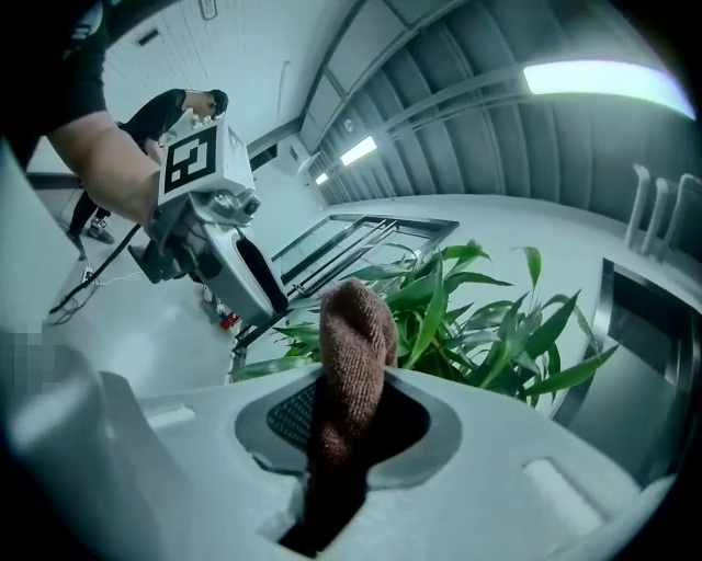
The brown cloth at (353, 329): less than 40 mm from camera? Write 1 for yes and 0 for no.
0
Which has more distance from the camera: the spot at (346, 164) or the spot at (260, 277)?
the spot at (346, 164)
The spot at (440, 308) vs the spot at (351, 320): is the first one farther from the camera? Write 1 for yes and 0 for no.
1
